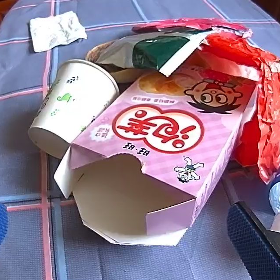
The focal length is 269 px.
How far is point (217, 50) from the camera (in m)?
0.256
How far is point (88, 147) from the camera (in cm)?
21.6
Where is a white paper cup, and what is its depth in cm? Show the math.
Location: (71, 104)
Opposite edges: (33, 142), (101, 67)
Span in the image = sqrt((101 - 33)^2 + (142 - 67)^2) = 101 px
Real span ≈ 9.9 cm
Depth = focal length * real span / span in the image = 269 * 9.9 / 101 = 26.4 cm
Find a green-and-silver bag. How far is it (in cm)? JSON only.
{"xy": [149, 51], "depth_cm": 26.4}
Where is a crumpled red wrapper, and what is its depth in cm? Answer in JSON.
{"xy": [263, 82], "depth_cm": 20.0}
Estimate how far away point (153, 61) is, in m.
0.256
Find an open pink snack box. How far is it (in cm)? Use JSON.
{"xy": [158, 143], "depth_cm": 20.1}
